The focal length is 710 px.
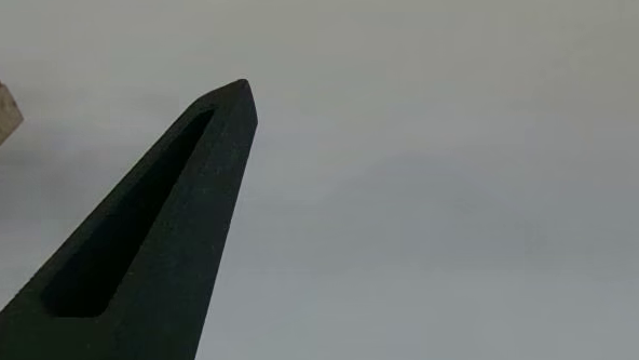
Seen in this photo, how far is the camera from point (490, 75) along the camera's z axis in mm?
454

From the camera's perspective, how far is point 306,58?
47.8cm

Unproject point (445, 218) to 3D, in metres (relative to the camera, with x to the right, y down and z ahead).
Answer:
(0.067, 0.020, 0.368)

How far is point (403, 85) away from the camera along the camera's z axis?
0.450m

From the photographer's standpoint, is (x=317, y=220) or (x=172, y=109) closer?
(x=317, y=220)

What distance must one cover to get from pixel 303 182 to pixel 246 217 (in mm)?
39

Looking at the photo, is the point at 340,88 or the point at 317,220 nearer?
the point at 317,220

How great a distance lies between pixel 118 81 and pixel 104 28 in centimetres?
7.1

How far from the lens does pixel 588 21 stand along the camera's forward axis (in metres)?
0.493

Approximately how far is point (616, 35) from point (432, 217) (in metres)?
0.227

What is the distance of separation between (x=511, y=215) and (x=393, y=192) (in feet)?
0.212

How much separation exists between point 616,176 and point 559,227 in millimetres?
56

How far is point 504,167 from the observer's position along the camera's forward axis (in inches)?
15.44

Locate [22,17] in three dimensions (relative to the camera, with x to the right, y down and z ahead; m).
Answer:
(-0.223, -0.122, 0.535)

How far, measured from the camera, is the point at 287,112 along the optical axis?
438 millimetres

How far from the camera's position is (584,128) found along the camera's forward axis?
412 mm

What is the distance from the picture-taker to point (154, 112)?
1.460ft

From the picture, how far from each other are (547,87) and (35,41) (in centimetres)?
36.2

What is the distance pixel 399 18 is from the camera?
1.667 feet

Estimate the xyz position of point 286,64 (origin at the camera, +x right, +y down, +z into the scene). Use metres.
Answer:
(-0.021, -0.078, 0.475)
